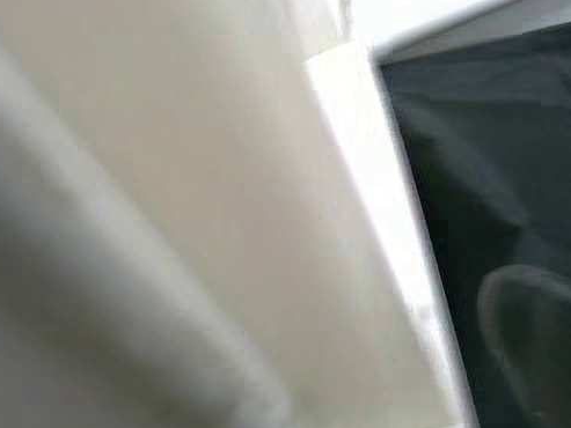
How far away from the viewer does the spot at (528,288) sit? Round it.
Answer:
~3 inches
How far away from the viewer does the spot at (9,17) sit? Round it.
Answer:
~5 inches
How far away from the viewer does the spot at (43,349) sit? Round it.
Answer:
~4 inches
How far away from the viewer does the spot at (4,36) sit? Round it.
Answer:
~5 inches
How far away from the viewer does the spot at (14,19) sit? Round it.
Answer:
~5 inches
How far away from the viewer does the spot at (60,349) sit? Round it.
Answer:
~4 inches
